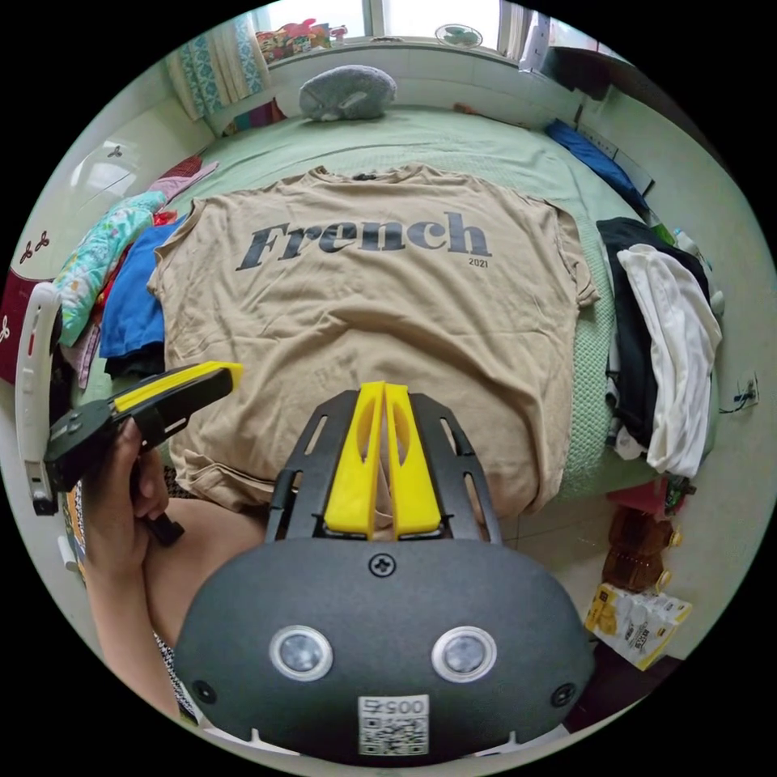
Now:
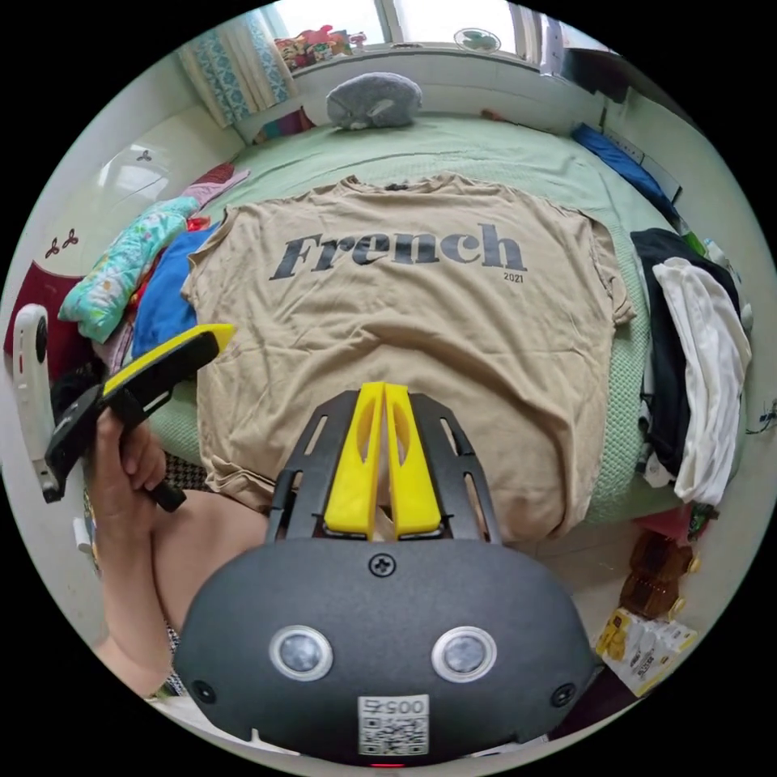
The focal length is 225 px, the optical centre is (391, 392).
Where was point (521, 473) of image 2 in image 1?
[493, 448]
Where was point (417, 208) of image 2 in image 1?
[385, 197]
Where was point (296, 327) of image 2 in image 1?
[263, 316]
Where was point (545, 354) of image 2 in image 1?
[510, 335]
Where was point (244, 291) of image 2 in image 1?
[210, 283]
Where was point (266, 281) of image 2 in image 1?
[233, 271]
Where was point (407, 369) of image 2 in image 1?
[375, 352]
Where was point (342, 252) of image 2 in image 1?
[309, 240]
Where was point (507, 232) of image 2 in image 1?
[473, 220]
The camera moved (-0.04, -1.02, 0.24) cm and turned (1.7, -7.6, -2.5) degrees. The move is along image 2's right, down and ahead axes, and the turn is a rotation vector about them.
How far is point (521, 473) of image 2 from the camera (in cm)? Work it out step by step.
Same point in image 1: (493, 448)
Lens distortion: too large to triangulate
Estimated depth ≈ 18.2 cm
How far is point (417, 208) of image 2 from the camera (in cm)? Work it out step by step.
Same point in image 1: (385, 197)
Lens distortion: too large to triangulate
Estimated depth ≈ 28.7 cm
